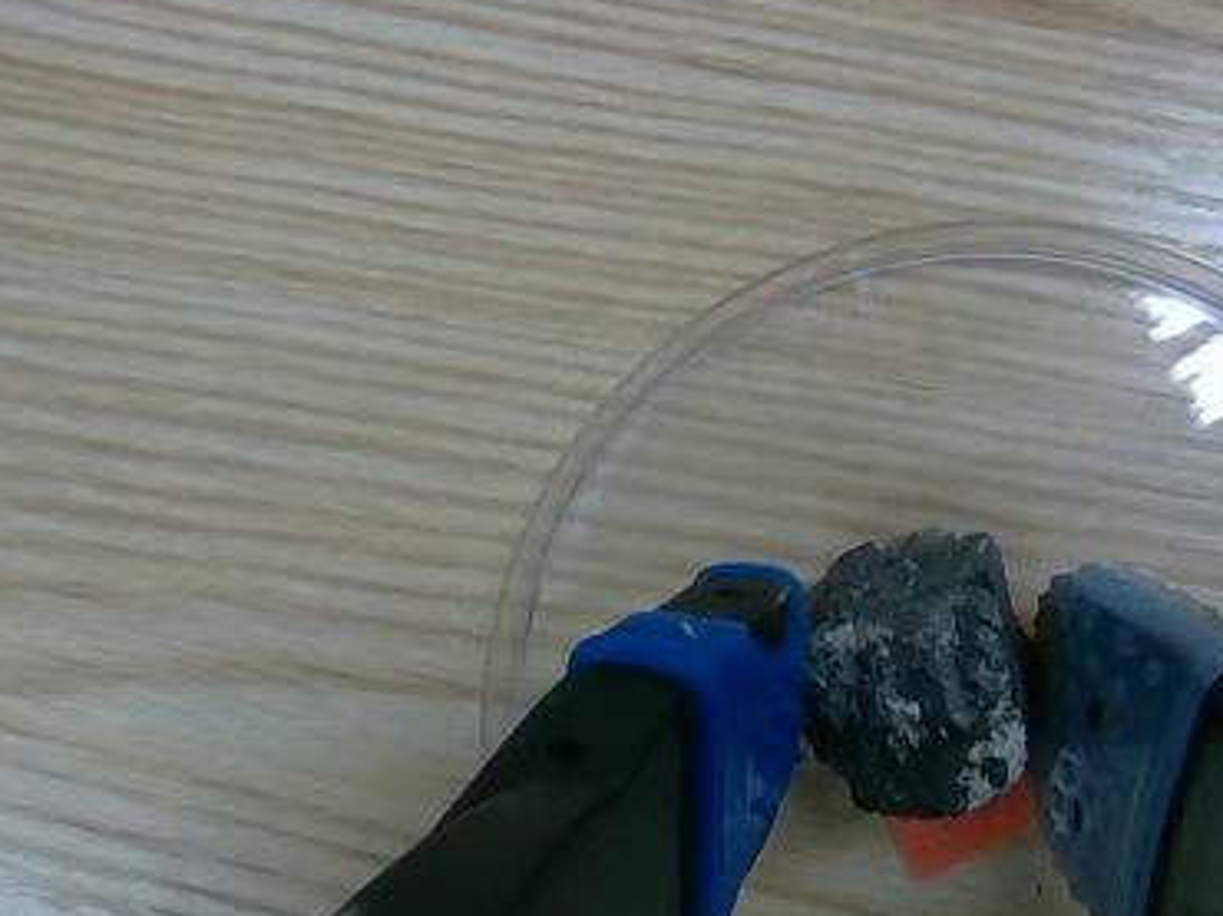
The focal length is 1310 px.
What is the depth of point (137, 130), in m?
0.14
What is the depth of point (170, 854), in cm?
13.8
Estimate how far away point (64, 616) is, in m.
0.14
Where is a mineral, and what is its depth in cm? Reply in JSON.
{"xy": [913, 672], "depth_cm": 12.9}
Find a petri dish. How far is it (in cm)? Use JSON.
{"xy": [699, 451], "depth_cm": 13.2}
